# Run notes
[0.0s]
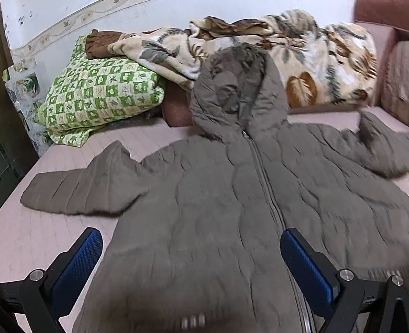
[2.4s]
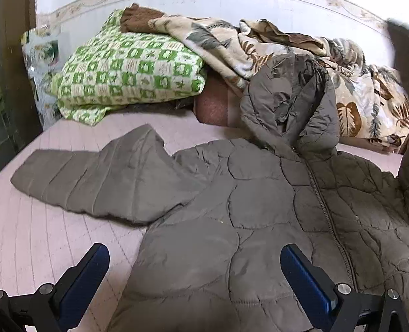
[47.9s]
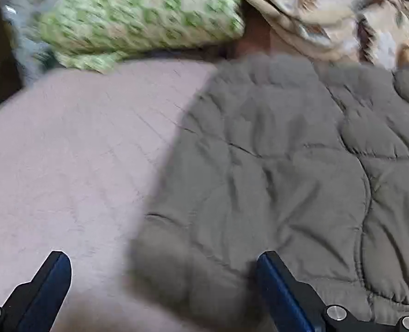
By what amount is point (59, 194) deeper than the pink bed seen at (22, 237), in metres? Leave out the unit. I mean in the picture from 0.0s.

0.094

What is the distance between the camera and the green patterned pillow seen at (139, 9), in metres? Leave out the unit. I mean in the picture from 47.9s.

0.556

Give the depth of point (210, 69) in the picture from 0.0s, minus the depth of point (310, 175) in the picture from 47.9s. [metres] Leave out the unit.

0.330

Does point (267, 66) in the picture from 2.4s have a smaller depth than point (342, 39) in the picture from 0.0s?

Yep.

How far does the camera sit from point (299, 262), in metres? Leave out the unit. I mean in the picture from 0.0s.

0.085

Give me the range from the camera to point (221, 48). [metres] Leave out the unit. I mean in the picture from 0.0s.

0.640

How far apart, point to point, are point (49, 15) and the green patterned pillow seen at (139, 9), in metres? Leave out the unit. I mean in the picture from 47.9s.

0.306

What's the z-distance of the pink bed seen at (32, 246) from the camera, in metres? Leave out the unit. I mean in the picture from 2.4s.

0.199

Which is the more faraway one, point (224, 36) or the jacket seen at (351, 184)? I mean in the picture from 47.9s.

point (224, 36)

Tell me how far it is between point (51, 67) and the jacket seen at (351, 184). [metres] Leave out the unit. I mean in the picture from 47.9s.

1.040

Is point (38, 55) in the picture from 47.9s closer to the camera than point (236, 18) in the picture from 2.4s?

Nope.

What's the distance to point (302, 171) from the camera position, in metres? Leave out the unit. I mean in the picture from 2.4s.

0.345

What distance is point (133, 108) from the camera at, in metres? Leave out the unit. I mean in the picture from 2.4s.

0.608

